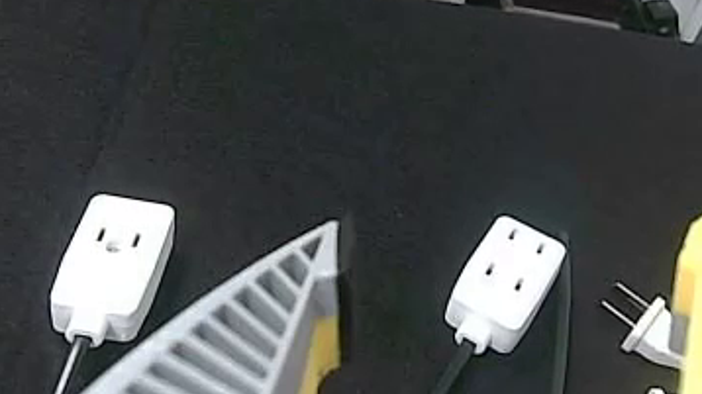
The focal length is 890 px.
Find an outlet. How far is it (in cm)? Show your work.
Pixel: (504, 283)
Edges: (464, 267), (538, 308)
Size in pixels = √((538 − 464)² + (308 − 267)²) = 85 px
Real size ≈ 3.0 cm
Depth = focal length × real size / size in pixels = 890 × 3.0 / 85 = 31.4 cm
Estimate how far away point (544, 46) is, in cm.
48.2
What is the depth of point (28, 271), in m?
0.306
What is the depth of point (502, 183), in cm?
39.0
